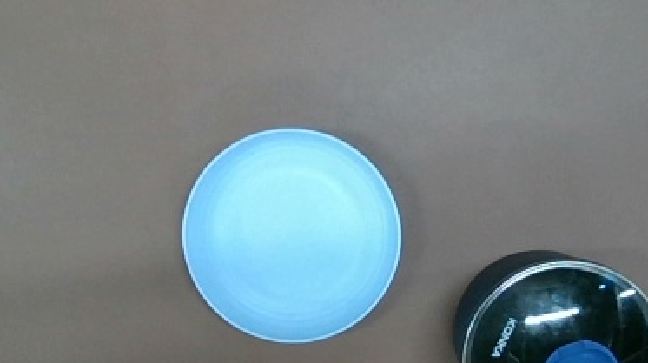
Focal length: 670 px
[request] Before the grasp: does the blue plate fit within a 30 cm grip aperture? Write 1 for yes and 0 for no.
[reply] 1
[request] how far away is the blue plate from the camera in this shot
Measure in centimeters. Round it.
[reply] 63 cm.
